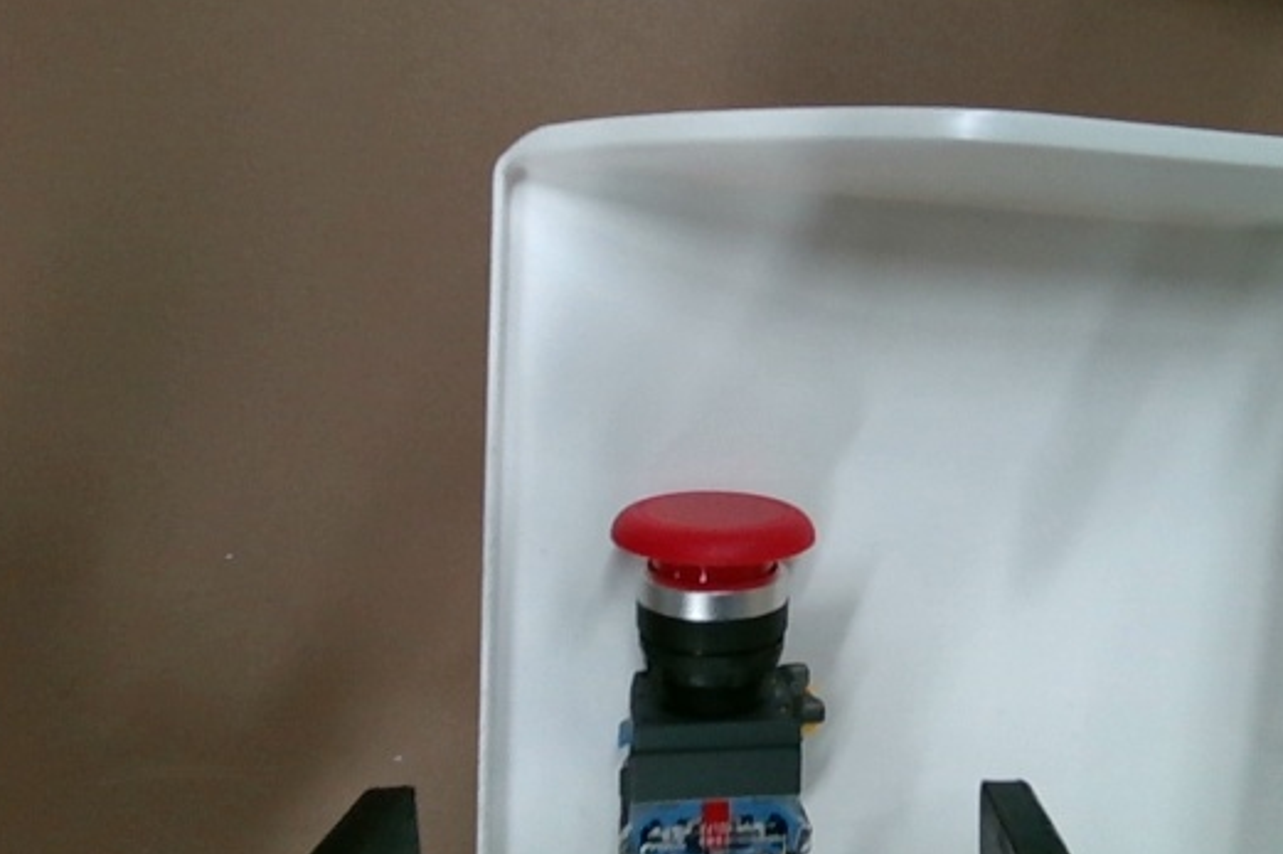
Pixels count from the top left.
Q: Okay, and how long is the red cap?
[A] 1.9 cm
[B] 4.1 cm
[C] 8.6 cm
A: [B]
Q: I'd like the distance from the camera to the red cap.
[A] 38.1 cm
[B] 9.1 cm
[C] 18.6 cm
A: [C]
